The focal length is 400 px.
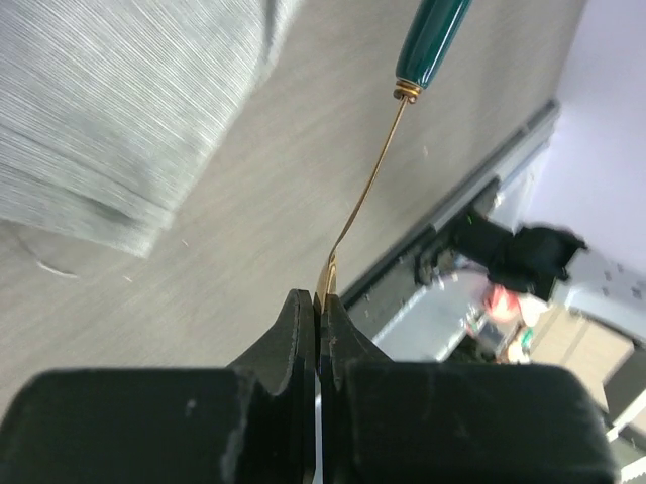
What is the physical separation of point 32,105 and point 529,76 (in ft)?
1.74

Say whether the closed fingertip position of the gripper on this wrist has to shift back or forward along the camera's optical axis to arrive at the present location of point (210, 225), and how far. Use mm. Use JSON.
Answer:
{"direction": "forward", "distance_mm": 80}

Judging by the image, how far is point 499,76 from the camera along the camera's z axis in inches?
16.60

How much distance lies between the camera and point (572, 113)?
656 mm

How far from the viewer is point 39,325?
0.600 ft

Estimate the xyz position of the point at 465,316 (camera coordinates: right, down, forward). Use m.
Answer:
(0.327, 0.166, 0.912)

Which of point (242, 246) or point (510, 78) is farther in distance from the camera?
point (510, 78)

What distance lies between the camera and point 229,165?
0.716ft

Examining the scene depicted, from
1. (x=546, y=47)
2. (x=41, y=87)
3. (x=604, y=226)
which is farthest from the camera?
(x=604, y=226)

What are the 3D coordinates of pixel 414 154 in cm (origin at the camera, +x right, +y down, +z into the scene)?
(8.4, -8.3, 36.9)

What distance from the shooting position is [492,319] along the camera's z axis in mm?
985

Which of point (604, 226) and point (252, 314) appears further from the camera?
point (604, 226)

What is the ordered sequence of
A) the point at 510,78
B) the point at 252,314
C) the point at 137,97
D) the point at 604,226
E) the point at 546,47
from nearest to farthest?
the point at 137,97, the point at 252,314, the point at 510,78, the point at 546,47, the point at 604,226

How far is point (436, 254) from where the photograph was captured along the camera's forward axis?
1.697ft

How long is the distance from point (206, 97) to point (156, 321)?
14.0cm

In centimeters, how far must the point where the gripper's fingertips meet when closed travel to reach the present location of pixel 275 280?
16.0

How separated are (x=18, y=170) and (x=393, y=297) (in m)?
0.44

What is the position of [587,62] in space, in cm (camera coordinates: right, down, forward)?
(40.0, -27.7, 59.4)

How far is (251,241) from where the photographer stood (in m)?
0.26

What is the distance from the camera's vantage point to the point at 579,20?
1.716 feet

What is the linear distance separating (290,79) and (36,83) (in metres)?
0.13

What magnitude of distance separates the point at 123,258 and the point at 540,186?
2.615 feet

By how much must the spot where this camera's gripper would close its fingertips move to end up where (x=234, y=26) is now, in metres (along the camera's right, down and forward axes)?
(-0.032, -0.104, 0.006)

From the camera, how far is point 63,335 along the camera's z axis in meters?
0.19

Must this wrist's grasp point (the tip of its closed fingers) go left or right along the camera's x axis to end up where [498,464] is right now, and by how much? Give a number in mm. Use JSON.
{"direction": "right", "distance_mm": 16}

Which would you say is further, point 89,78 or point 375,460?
point 89,78

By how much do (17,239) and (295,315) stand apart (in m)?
0.13
